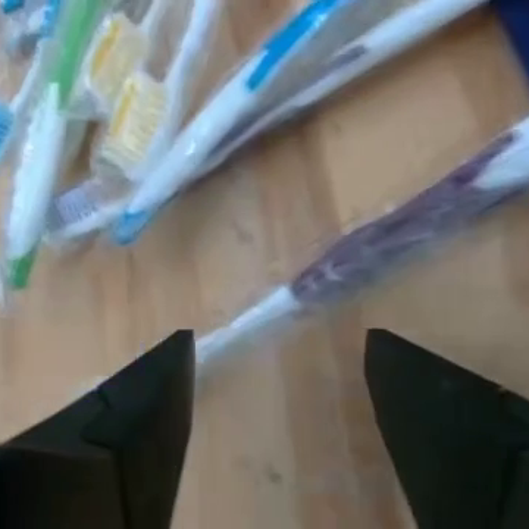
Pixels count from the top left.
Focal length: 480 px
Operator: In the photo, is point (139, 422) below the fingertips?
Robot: yes
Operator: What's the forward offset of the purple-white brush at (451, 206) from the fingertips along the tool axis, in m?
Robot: 0.010
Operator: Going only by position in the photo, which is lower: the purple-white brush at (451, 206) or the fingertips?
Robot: the fingertips
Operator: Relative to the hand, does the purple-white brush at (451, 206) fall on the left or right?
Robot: right
